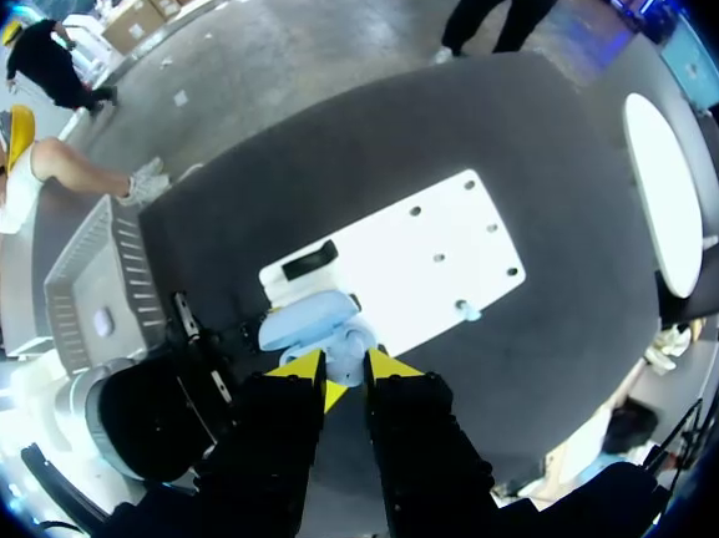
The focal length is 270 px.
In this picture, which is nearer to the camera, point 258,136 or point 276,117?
point 258,136

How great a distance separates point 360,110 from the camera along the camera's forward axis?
12.26 inches

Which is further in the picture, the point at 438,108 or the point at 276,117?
the point at 276,117

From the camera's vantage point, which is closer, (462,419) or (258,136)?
(462,419)

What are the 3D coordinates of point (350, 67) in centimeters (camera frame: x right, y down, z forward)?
(-4.1, -103.3, 106.9)

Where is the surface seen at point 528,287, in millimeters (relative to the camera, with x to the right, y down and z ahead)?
(221, 26, 294)

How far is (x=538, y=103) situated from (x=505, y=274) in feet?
1.012

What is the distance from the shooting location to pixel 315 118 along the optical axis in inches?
12.30

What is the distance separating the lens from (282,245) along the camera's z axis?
0.998 feet

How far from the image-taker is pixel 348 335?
0.441ft

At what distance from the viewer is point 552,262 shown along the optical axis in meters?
0.293

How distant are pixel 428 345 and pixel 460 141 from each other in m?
0.266

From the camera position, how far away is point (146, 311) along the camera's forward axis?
265 millimetres

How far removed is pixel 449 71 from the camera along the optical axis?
310 mm

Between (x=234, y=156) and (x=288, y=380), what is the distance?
326 millimetres

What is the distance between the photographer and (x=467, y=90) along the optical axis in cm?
30.8

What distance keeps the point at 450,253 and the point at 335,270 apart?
5.24 inches

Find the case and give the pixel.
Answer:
(312,329)
